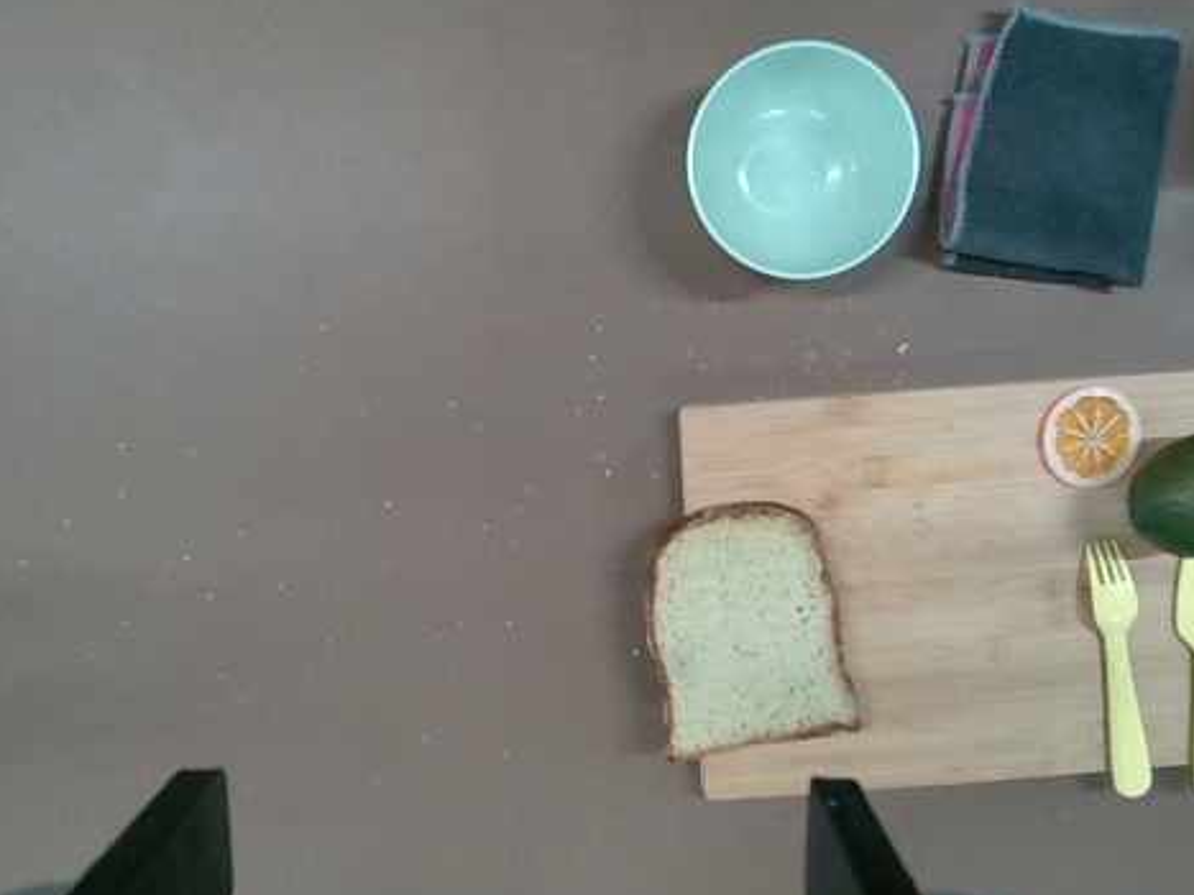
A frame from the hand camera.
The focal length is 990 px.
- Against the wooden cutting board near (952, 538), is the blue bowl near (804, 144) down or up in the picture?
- Up
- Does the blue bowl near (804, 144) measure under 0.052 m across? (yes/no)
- No
